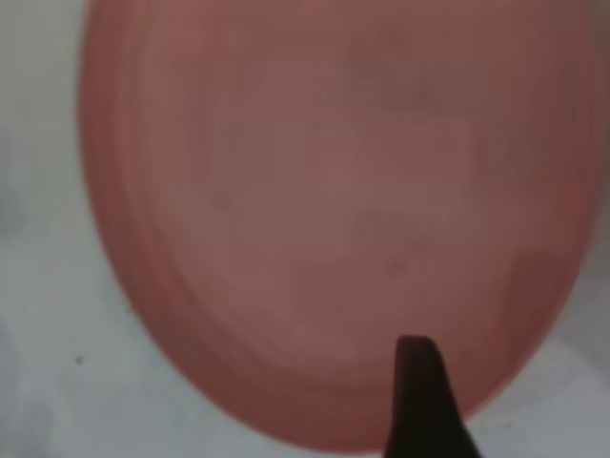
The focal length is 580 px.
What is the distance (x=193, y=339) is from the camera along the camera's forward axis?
0.262 metres

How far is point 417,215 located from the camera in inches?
7.40

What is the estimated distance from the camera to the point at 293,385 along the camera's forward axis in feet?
0.769

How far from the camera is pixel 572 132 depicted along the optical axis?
0.155m

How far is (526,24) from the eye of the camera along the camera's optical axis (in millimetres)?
157

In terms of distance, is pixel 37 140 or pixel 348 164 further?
pixel 37 140

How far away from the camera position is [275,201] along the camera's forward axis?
0.225 metres

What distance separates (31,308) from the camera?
0.372 m

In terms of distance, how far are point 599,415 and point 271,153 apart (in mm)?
138

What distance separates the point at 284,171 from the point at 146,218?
0.284 feet

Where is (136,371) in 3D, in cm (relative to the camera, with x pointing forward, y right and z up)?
(31.1, -8.7, -7.4)

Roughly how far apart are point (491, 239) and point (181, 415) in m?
0.190

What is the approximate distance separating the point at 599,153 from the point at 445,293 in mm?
62

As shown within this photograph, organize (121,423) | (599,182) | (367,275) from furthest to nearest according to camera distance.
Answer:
1. (121,423)
2. (367,275)
3. (599,182)

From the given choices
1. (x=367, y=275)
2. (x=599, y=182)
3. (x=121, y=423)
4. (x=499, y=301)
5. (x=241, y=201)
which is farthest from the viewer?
(x=121, y=423)

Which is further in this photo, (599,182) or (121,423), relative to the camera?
(121,423)

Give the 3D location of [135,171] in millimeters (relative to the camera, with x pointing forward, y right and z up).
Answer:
(271, -76, 29)

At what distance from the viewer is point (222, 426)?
10.82 inches

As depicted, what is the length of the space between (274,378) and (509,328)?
0.334 ft

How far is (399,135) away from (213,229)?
0.320ft

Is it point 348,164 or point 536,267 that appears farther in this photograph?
point 348,164

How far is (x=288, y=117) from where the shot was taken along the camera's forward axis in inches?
8.40

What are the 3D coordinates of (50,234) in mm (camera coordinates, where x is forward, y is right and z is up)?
(340, -145, 0)
